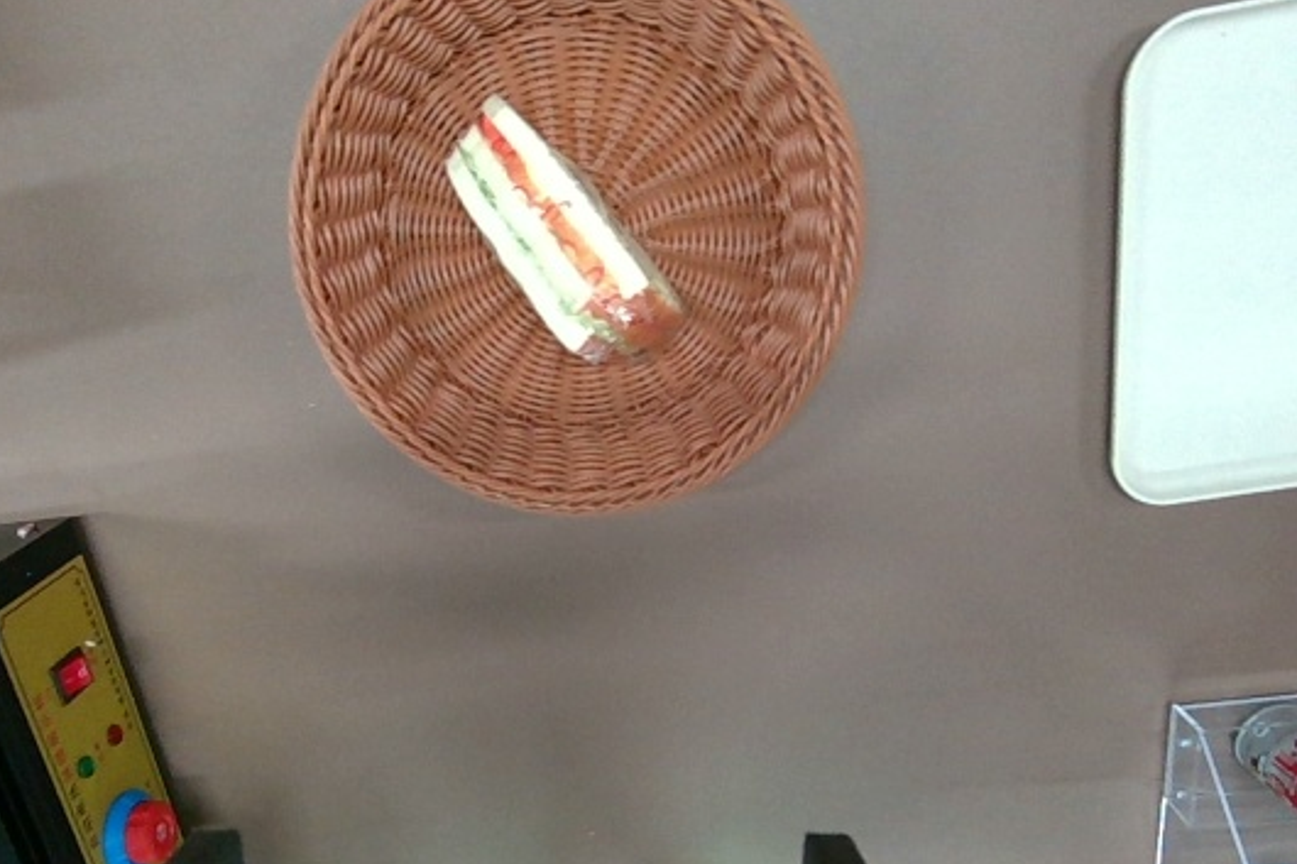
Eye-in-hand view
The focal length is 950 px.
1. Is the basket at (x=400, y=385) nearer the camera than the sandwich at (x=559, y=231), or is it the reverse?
The sandwich.
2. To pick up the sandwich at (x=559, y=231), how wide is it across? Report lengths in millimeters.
About 53 mm.
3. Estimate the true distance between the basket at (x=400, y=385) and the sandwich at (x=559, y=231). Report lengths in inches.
About 5.7 in.
